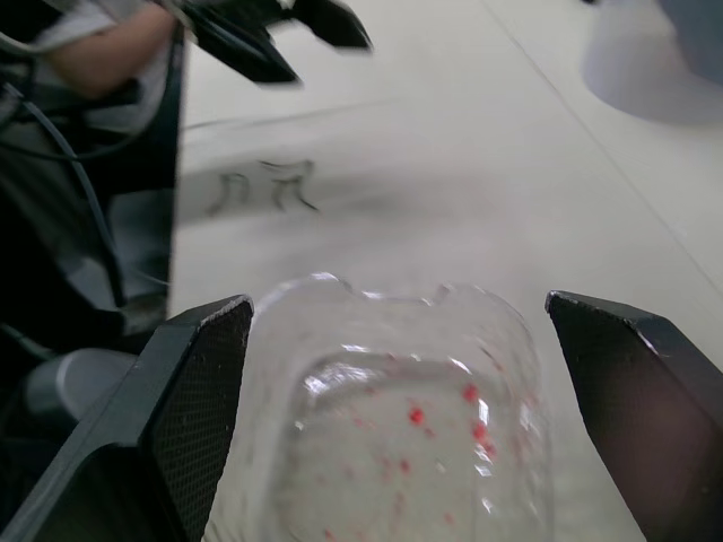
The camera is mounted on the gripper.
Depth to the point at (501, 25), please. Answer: approx. 22 inches
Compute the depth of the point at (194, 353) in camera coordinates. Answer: approx. 3 inches
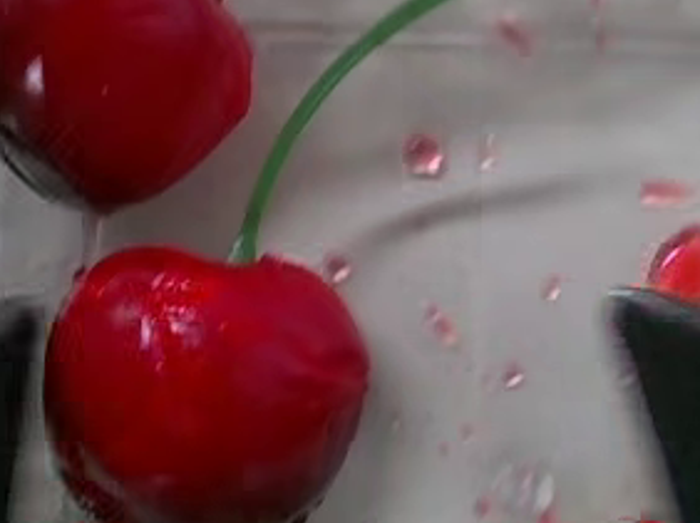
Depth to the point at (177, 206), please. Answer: approx. 4 inches
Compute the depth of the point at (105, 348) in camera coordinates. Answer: approx. 4 inches
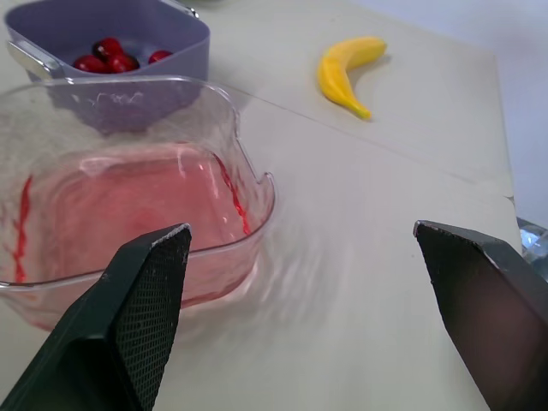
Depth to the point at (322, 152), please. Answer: approx. 13 inches
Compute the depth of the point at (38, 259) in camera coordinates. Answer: approx. 8 inches
